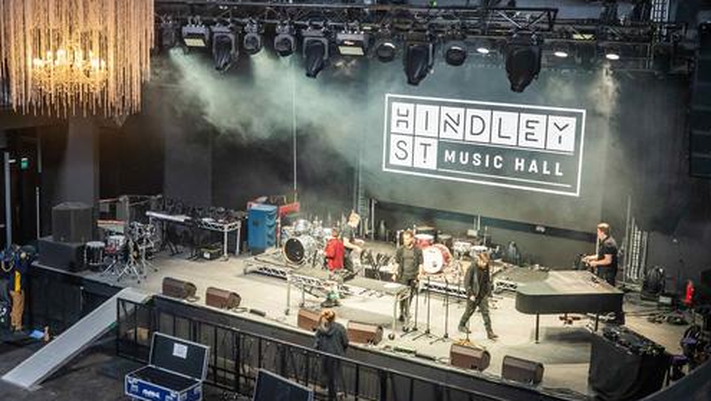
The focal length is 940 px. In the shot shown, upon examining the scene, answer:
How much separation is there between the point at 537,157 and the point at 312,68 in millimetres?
4477

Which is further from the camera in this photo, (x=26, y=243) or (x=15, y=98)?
(x=26, y=243)

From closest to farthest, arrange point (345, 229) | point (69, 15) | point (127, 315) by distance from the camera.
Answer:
point (69, 15) → point (127, 315) → point (345, 229)

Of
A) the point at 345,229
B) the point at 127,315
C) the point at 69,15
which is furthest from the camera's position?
the point at 345,229

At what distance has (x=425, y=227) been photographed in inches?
708

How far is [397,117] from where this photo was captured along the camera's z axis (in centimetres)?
1841

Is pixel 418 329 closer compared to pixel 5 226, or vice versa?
pixel 418 329

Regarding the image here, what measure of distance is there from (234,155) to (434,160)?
4660 millimetres

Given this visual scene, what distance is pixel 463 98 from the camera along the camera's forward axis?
17584 mm

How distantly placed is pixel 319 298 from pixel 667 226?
5.85m

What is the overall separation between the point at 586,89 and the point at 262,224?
257 inches

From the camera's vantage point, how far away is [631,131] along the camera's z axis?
51.9 ft

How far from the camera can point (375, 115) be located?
734 inches

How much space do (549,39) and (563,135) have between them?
2724 mm

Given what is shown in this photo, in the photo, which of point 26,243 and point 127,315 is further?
point 26,243

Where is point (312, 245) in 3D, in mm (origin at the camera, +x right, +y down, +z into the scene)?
(-755, 780, 16427)

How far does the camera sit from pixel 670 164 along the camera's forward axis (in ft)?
50.3

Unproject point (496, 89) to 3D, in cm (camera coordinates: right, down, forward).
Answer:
(257, -202, 1726)

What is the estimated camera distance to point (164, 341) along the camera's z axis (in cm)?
1295

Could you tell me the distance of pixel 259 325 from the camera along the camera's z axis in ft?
44.4

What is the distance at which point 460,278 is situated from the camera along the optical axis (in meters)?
15.7

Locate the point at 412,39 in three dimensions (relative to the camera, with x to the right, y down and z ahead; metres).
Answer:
(0.90, -2.54, 14.91)

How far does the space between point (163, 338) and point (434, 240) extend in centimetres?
620
